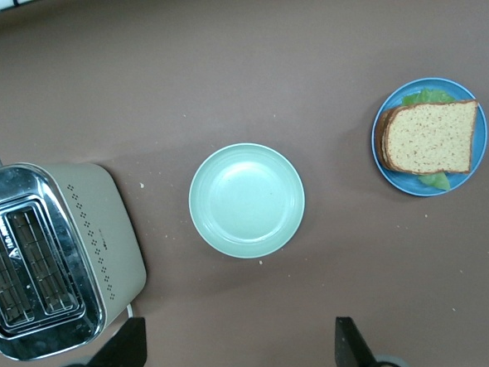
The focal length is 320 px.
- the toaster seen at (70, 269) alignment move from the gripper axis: 23.1 cm to the left / 4.3 cm down
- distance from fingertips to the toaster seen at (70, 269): 33.1 cm
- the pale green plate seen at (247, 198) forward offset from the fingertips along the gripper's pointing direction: 40.9 cm
